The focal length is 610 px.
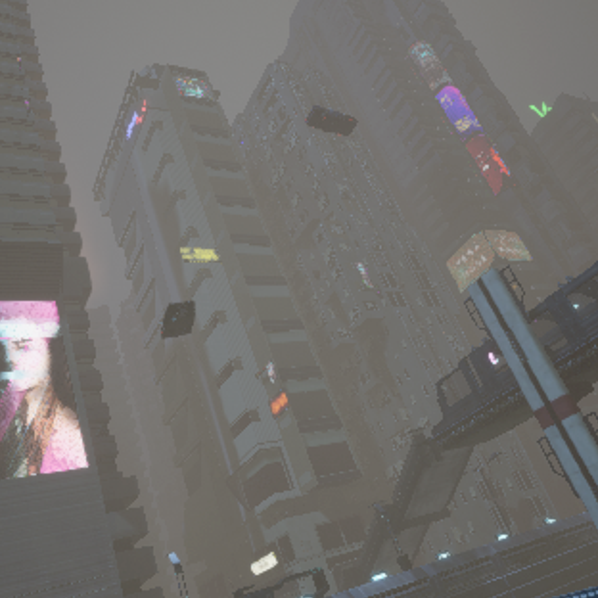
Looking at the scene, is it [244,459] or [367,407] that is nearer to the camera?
[244,459]

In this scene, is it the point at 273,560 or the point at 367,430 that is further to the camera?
the point at 367,430

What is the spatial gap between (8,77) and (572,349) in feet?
173

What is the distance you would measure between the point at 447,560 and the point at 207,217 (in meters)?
49.1

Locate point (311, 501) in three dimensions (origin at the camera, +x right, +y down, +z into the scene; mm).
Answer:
(1098, 20526, 60529)

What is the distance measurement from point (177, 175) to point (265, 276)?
18.7 m

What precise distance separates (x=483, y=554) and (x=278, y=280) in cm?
3854

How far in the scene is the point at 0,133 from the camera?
52.1m

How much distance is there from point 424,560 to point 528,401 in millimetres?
43509

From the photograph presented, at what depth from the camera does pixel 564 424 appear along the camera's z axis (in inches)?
1264

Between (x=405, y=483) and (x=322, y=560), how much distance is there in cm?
1808

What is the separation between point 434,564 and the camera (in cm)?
3959

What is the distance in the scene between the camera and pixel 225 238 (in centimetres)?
7186

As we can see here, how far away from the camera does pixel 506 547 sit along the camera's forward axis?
43.1m

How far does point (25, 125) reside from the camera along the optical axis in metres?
54.3

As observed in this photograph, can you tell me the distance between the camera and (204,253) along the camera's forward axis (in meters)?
71.9

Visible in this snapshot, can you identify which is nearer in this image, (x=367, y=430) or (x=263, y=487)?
(x=263, y=487)

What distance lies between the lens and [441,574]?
39.0 meters

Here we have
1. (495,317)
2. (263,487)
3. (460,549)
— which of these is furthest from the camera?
(460,549)

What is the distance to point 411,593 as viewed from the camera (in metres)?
37.2

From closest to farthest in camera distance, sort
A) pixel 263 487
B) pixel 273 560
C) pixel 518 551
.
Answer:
pixel 518 551 → pixel 273 560 → pixel 263 487

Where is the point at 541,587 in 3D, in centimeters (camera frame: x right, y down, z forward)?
(1639, 1982, 4174)

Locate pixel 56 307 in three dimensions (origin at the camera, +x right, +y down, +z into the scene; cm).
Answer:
(-2046, 89, 5020)
